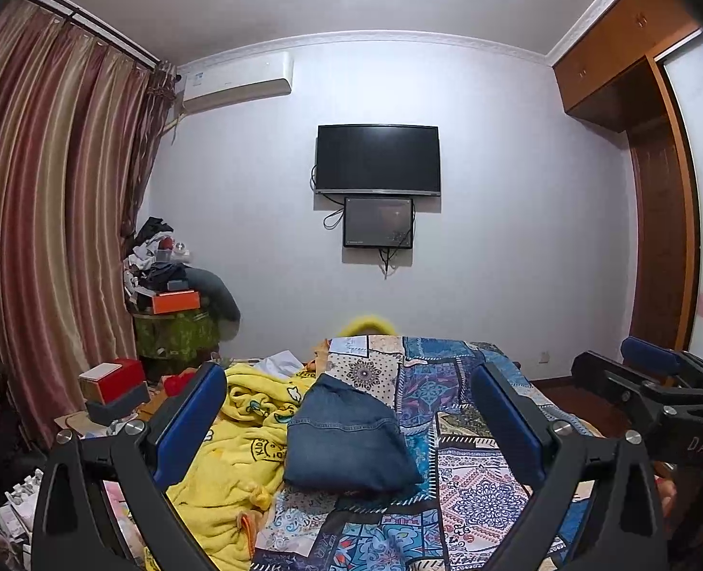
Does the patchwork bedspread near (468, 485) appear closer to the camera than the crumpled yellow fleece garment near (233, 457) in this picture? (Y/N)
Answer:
Y
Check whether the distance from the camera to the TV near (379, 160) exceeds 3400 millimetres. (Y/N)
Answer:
N
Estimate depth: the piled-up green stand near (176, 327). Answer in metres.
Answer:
About 1.373 metres from the camera.
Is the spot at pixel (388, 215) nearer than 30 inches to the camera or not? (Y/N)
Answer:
N
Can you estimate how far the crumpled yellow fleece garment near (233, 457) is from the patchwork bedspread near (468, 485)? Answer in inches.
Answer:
Somewhere around 17.7 inches.
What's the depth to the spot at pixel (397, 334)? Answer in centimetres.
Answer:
About 177.1 centimetres from the camera.
